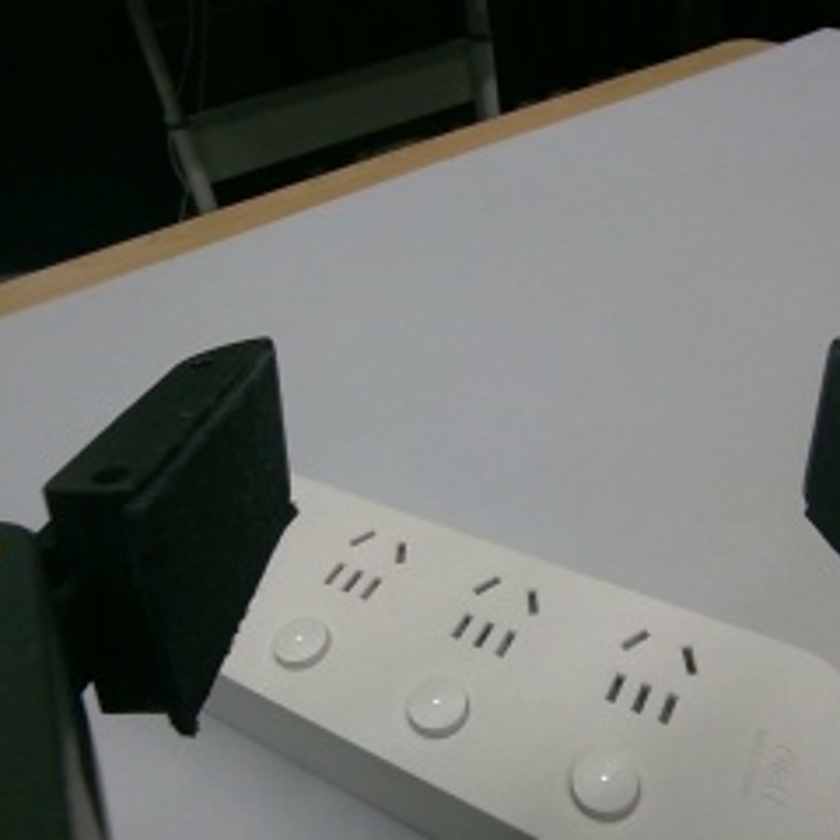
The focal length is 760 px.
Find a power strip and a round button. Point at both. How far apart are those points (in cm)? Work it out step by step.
Power strip: pixel (526, 705), depth: about 18.0 cm
Round button: pixel (603, 775), depth: about 16.4 cm
Difference across the image: about 1.9 cm
Depth difference = 18.0 - 16.4 = 1.6 cm
Distance = sqrt(difference across the image^2 + depth difference^2) = sqrt(1.9^2 + 1.6^2) = 2.5 cm
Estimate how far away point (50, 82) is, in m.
1.518
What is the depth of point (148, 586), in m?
0.074
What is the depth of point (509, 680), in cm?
18.6
